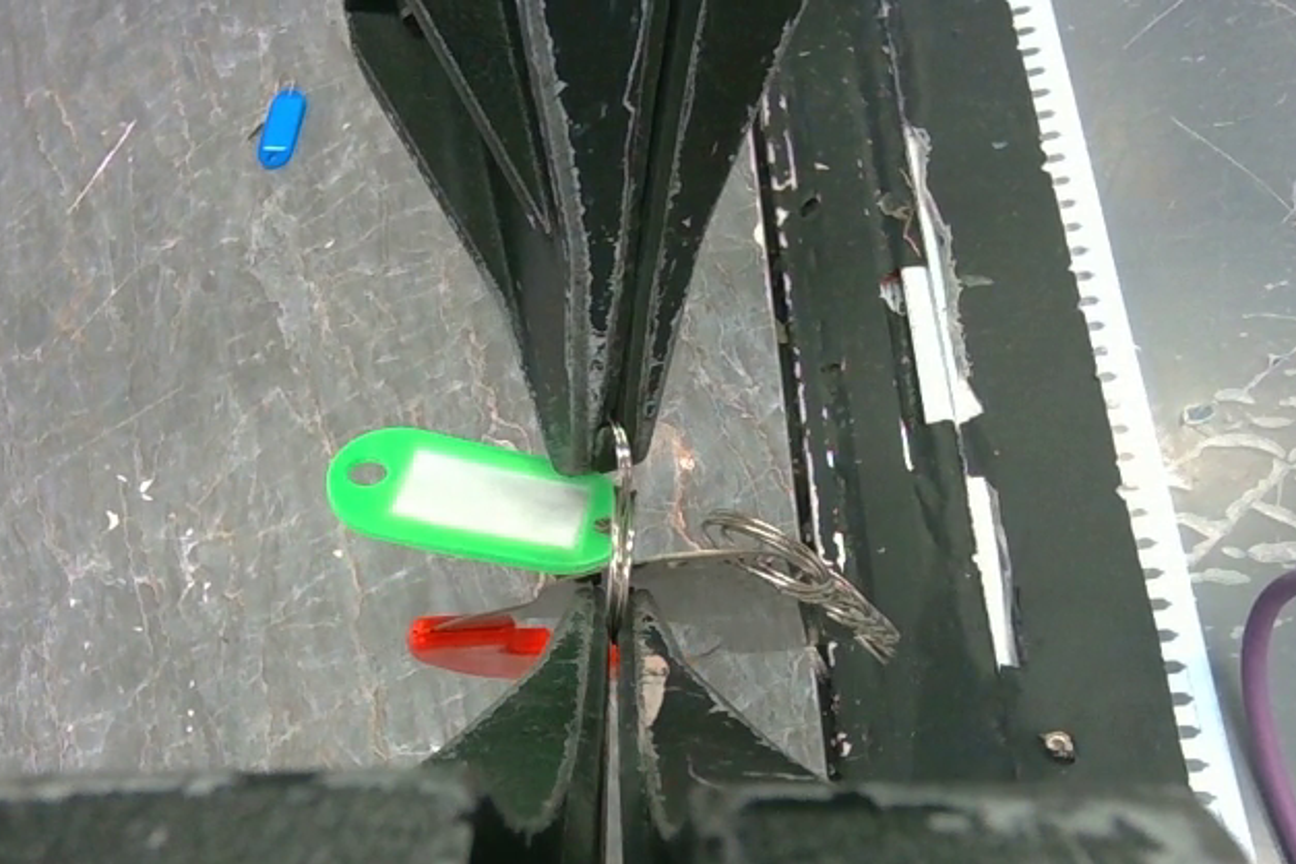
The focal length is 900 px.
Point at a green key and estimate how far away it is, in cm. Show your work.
Location: (455, 497)
Edge pixels: (330, 470), (609, 529)
Apparent span = √((609 − 330)² + (529 − 470)²) = 285 px
Real span ≈ 4.4 cm
Distance = focal length × real span ÷ apparent span = 900 × 4.4 ÷ 285 = 13.9 cm
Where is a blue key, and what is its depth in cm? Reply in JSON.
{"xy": [280, 133], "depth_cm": 49.4}
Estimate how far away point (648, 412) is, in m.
0.134
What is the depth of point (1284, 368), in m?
0.318
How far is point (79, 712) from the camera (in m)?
0.436
